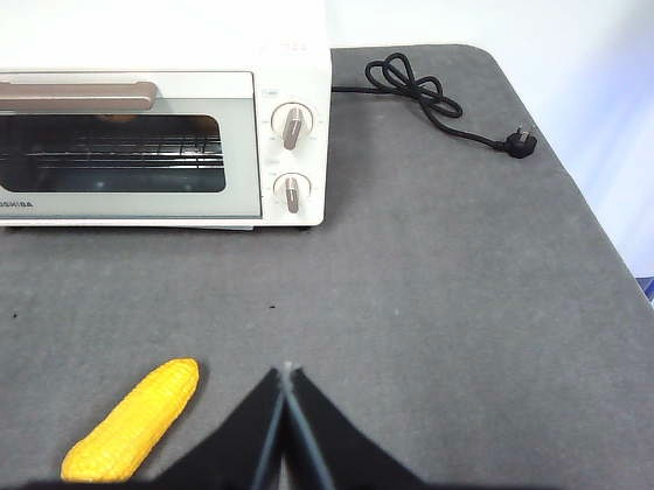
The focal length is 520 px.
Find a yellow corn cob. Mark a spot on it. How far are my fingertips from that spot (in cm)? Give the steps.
Where the fingertips would meet: pixel (289, 379), depth ≈ 13.4 cm
Yellow corn cob: pixel (108, 455), depth ≈ 37.8 cm
Ahead = object depth − fingertip depth = 37.8 − 13.4 = 24.4 cm
Right of the fingertips ≈ -13.0 cm
Down from the fingertips ≈ 10.1 cm
Total distance = √(ahead² + right² + down²) = √(24.4² + (-13.0)² + 10.1²) = 29.4 cm
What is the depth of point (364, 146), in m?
0.69
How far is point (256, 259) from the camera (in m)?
0.56
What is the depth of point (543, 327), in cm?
50.5
